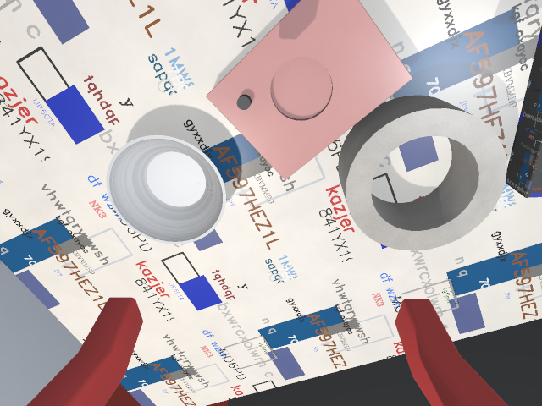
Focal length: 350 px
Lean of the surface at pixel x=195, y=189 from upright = 90 degrees
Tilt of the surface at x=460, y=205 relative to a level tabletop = 90 degrees
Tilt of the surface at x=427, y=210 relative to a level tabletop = 90 degrees
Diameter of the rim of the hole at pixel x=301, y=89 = 4 centimetres
